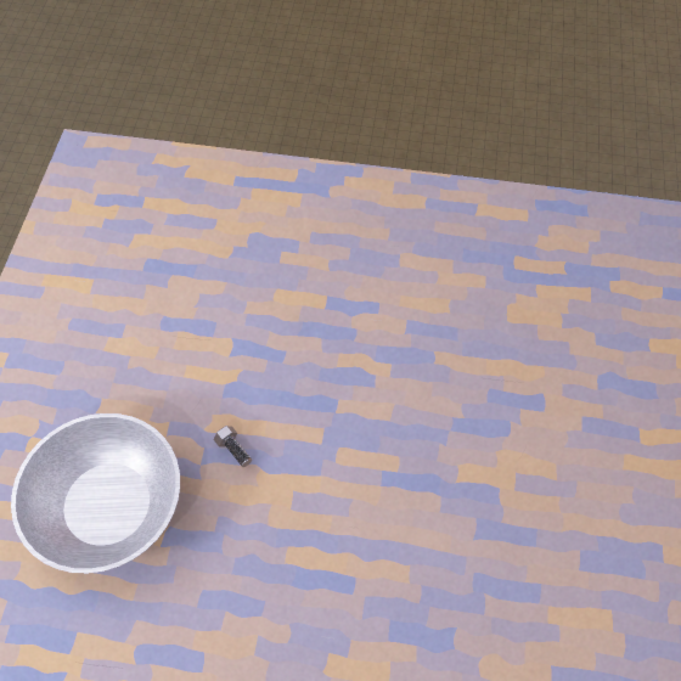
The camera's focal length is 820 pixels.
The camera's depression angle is 60 degrees.
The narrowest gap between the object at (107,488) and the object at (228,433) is 4cm.
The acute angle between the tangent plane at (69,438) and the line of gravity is 27 degrees.
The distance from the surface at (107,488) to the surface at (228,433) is 10cm.
